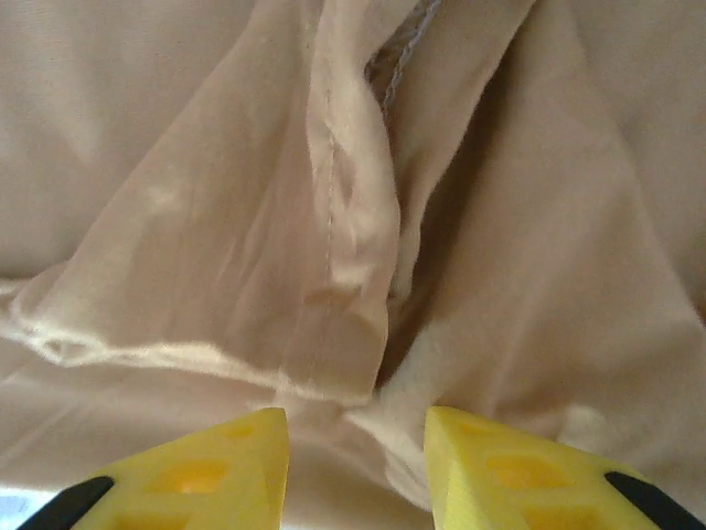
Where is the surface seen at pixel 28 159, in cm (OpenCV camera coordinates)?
(-7.8, -2.6, 10.5)

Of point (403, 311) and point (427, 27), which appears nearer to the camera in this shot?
point (427, 27)

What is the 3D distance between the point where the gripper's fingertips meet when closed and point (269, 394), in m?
0.028

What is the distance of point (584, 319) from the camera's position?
8.9 centimetres

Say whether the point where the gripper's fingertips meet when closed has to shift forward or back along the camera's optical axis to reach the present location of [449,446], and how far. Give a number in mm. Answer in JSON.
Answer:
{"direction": "back", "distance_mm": 21}

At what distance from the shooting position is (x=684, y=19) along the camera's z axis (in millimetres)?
72

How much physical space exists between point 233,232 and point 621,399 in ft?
0.299

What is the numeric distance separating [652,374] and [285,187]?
0.087 m

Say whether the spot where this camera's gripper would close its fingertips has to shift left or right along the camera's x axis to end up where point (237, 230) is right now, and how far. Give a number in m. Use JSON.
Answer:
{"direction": "left", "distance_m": 0.026}

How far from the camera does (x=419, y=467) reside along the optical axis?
102 millimetres

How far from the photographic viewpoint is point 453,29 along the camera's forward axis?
7.4cm

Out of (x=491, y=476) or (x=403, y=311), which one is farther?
(x=403, y=311)

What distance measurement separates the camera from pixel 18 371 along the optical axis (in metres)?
0.127

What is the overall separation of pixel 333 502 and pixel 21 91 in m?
0.126

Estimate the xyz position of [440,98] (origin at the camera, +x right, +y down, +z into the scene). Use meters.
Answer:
(0.017, -0.030, 0.077)

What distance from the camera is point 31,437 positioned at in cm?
13.2

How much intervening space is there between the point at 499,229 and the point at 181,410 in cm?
10.0

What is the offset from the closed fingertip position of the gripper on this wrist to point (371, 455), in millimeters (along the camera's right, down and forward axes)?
(5, 13, 18)

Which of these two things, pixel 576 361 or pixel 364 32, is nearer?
pixel 364 32

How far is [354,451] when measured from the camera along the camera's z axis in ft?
0.371

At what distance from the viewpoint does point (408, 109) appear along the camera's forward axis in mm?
78

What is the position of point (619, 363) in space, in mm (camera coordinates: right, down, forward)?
(57, 20, 90)

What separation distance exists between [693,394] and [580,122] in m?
0.061

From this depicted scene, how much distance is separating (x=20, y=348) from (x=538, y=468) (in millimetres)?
136

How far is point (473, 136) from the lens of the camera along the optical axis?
0.273ft
